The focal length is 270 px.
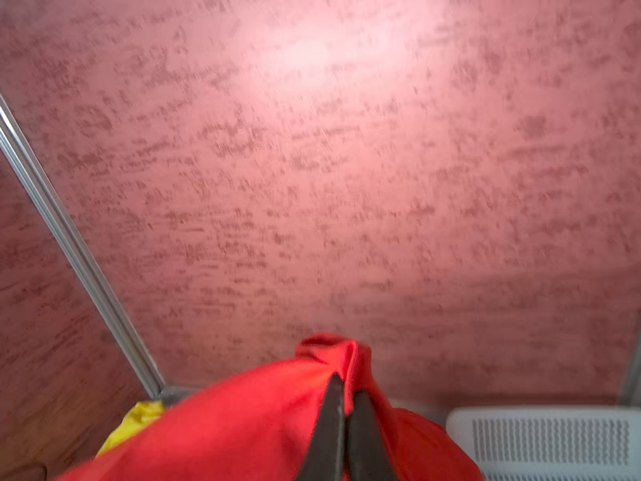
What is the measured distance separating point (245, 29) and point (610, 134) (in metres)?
0.53

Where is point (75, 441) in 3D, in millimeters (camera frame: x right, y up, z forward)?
(-600, -463, 725)

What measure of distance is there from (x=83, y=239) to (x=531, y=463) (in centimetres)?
108.3

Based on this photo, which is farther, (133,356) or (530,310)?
(133,356)

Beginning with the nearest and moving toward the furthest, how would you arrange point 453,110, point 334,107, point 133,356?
point 453,110 → point 334,107 → point 133,356

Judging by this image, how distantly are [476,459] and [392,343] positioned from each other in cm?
24.1

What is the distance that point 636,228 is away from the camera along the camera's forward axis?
368 mm

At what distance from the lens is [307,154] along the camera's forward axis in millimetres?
459

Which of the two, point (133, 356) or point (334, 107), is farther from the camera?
point (133, 356)

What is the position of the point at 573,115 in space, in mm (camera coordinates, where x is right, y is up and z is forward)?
(343, 158, 335)

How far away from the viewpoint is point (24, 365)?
644 mm

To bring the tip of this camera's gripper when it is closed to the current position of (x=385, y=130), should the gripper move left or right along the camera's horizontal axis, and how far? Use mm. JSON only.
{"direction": "right", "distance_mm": 96}

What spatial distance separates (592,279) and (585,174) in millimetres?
174

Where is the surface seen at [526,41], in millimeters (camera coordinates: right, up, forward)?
(263, 237, 318)

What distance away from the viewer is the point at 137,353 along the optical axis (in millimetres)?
859

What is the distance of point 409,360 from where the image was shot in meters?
0.60

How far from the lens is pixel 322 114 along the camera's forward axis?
16.72 inches

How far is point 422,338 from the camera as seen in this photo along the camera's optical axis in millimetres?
560

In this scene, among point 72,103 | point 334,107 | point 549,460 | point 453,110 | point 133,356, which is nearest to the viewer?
point 453,110

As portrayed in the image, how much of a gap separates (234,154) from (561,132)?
51.2cm

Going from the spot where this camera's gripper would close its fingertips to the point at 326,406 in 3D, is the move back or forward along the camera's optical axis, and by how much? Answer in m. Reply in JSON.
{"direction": "back", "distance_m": 0.018}

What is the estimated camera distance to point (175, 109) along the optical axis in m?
0.49

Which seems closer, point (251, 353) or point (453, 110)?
point (453, 110)

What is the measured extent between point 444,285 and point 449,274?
24 mm

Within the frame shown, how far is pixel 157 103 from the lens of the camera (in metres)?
0.50

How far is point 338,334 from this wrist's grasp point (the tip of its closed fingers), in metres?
0.54

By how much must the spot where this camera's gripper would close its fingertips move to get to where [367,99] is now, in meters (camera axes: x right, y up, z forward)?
(0.066, 0.247, 0.302)
